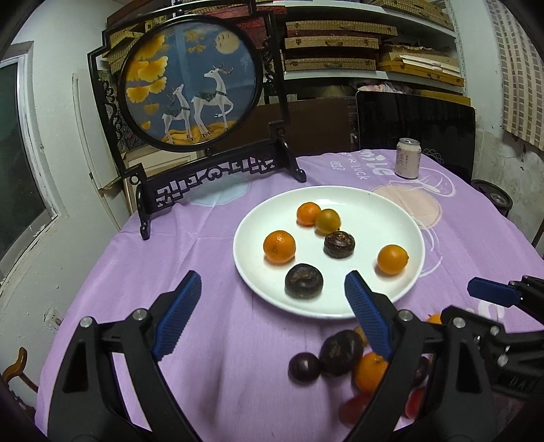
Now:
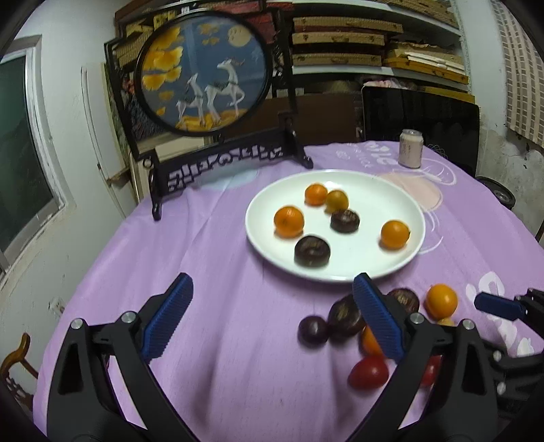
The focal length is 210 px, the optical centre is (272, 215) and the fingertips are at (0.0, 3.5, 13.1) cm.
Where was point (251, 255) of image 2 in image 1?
[240, 284]
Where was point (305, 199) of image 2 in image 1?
[297, 220]
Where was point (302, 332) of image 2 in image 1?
[292, 369]
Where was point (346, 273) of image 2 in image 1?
[340, 305]
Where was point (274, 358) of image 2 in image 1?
[265, 393]
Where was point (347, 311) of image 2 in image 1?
[339, 349]
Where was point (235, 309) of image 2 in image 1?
[225, 342]
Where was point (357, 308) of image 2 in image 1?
[349, 347]
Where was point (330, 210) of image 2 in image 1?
[322, 231]
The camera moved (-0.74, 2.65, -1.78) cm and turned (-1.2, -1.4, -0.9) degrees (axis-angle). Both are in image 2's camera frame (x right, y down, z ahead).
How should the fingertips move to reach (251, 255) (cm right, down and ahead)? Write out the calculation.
In image 1: (240, 284)
Lens distortion: too large to triangulate
Estimated depth: about 26.8 cm
Right of the camera = (x - centre x) * depth / focal length = (251 - 272) * 26.8 / 210 = -2.7 cm
Down from the camera = (y - centre y) * depth / focal length = (255 - 215) * 26.8 / 210 = 5.1 cm
Offset = (right, down, depth) - fingertips = (-2.7, 5.1, 26.8) - (0.0, 3.5, 13.1) = (-2.7, 1.6, 13.7) cm
Is that point where the fingertips would close? no
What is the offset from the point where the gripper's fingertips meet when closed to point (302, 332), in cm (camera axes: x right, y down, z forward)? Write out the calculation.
In image 1: (292, 369)
Lens distortion: too large to triangulate
Estimated depth: about 16.0 cm
Right of the camera: about 2.6 cm
Down from the camera: about 10.1 cm
Offset = (right, down, depth) - fingertips = (2.6, 10.1, 16.0) - (0.0, 3.5, 13.1) = (2.6, 6.6, 2.9) cm
Is that point where the fingertips would close? no
